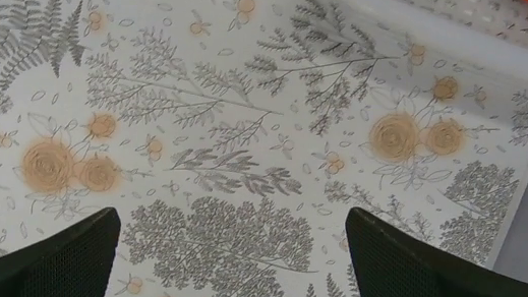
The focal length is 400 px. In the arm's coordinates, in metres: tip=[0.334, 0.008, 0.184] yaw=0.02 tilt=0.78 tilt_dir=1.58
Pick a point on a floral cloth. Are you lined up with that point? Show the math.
Floral cloth: at (172, 70)
Where the gripper would land if it went straight down: (232, 169)
Offset right in the image ≈ -0.047 m
Offset up in the image ≈ 0.077 m
Image right, in the arm's axes = (cos(yaw), sin(yaw)) = (cos(0.02), sin(0.02)) = (1.000, 0.020)
Image up, in the arm's axes = (-sin(yaw), cos(yaw)) = (-0.020, 1.000)
Move = offset right × image right + offset up × image up = -0.047 × (1.000, 0.020) + 0.077 × (-0.020, 1.000) = (-0.049, 0.076) m
New position = tip + move = (0.334, 0.008) + (-0.049, 0.076) = (0.285, 0.084) m
Length of the move = √((-0.049)² + 0.076²) = 0.090 m
Lined up (within 0.02 m)? 0.090 ≥ 0.02, so no
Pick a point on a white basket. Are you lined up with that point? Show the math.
White basket: at (453, 2)
Where the gripper would land if it went straight down: (232, 169)
Offset right in the image ≈ 0.168 m
Offset up in the image ≈ 0.130 m
Image right, in the arm's axes = (cos(yaw), sin(yaw)) = (cos(0.02), sin(0.02)) = (1.000, 0.020)
Image up, in the arm's axes = (-sin(yaw), cos(yaw)) = (-0.020, 1.000)
Move = offset right × image right + offset up × image up = 0.168 × (1.000, 0.020) + 0.130 × (-0.020, 1.000) = (0.165, 0.133) m
New position = tip + move = (0.334, 0.008) + (0.165, 0.133) = (0.499, 0.141) m
Length of the move = √(0.165² + 0.133²) = 0.212 m
Lined up (within 0.02 m)? 0.212 ≥ 0.02, so no
